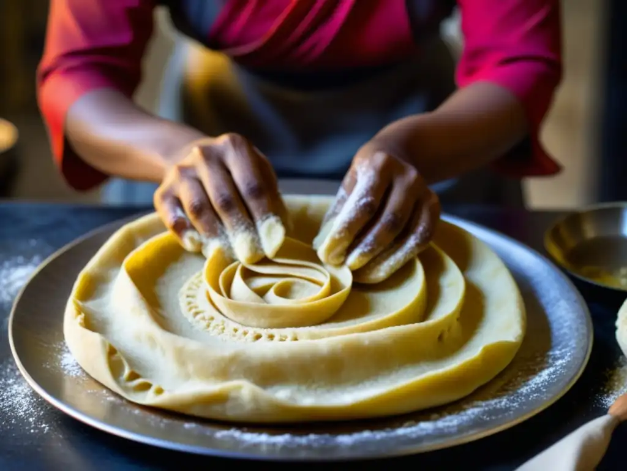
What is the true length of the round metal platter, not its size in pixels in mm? approx. 390mm
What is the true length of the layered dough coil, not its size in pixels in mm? approx. 339mm
